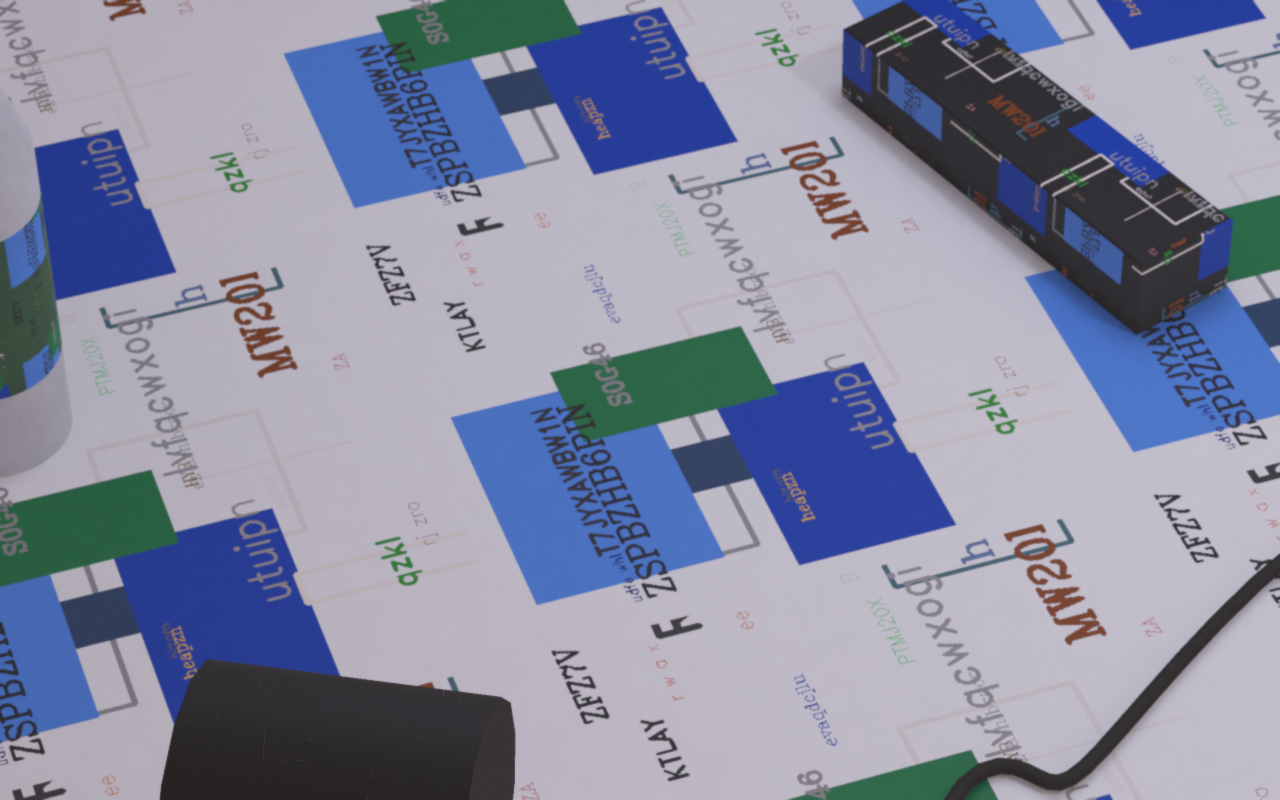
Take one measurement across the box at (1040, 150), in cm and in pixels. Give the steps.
Physical size ≈ 5.8 cm
Endpoints: (989, 214), (1079, 102)
Size in the image = √((1079 − 989)² + (214 − 102)²) = 144 px
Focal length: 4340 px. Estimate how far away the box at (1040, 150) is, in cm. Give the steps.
Distance from the camera = focal length × physical size / size in the image = 4340 × 5.8 / 144 = 174.8 cm
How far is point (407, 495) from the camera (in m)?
1.659
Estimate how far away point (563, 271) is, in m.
1.752
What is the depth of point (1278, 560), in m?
1.619
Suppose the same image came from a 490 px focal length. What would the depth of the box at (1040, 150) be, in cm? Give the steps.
Distance from the camera = focal length × physical size / size in the image = 490 × 5.8 / 144 = 19.7 cm
